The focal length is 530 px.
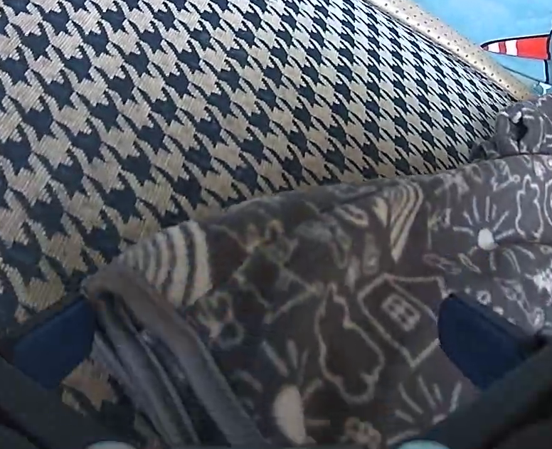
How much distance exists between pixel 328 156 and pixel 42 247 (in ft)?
0.575

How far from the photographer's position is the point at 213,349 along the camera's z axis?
157mm

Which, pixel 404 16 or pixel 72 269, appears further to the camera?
pixel 404 16

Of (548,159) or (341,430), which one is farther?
(548,159)

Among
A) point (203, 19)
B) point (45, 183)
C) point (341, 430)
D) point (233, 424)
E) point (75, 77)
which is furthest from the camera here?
point (203, 19)

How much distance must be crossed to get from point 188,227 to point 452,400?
0.405 feet

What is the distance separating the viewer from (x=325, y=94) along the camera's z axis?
0.334 m

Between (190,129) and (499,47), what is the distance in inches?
16.56

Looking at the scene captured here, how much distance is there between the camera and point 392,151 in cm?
33.8

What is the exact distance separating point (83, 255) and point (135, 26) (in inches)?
5.84

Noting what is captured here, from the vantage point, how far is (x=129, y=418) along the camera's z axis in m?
0.164

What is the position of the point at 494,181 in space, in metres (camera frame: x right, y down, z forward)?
(0.125, -0.023, 0.285)

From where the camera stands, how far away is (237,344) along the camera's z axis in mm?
160

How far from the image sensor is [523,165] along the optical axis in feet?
0.994

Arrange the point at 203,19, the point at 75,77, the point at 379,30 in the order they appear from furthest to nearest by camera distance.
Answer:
the point at 379,30
the point at 203,19
the point at 75,77

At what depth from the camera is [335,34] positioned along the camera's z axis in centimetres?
38.2

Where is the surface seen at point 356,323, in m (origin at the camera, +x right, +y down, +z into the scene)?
(0.030, 0.037, 0.194)

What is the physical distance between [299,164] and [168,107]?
7.7 centimetres

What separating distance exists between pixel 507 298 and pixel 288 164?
133 mm

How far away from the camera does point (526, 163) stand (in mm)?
305

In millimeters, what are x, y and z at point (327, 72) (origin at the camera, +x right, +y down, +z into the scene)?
(35, -103, 348)

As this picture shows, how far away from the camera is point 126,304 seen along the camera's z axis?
15.4 cm

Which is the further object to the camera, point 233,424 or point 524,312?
point 524,312
